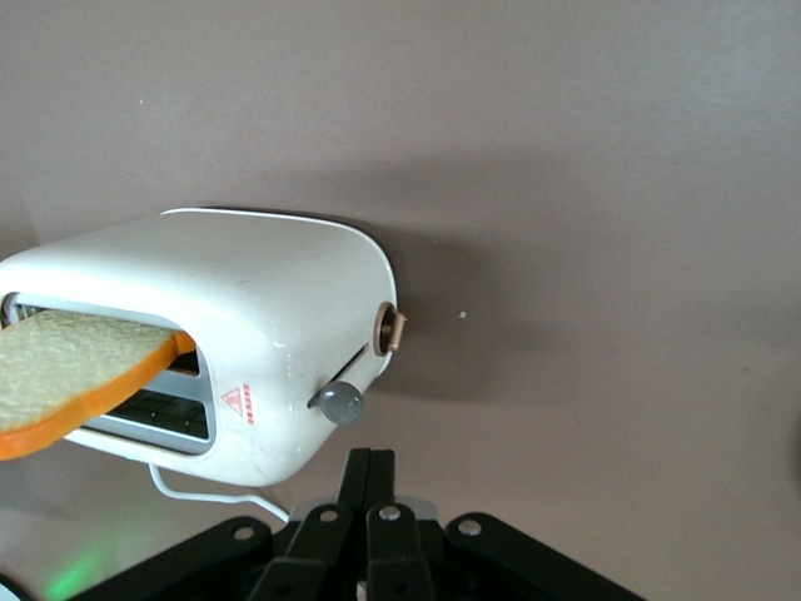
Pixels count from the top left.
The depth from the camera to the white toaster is 0.246 m.
